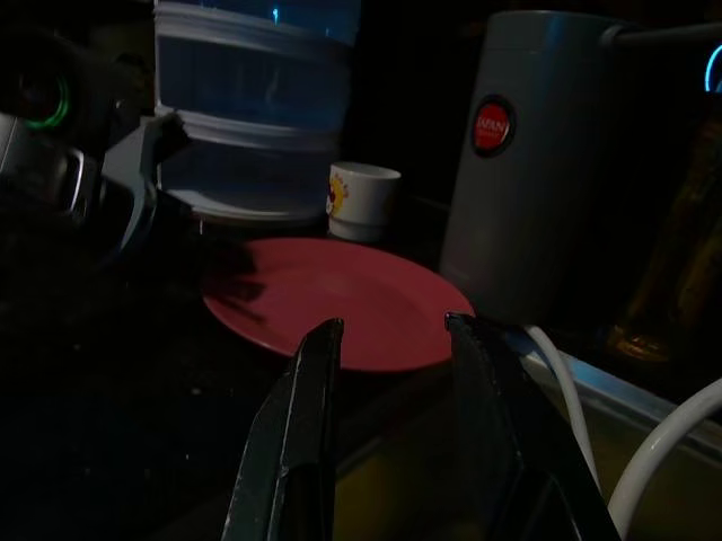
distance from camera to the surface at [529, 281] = 39 cm
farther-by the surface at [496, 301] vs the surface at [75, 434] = 17 cm
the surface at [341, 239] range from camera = 53 cm
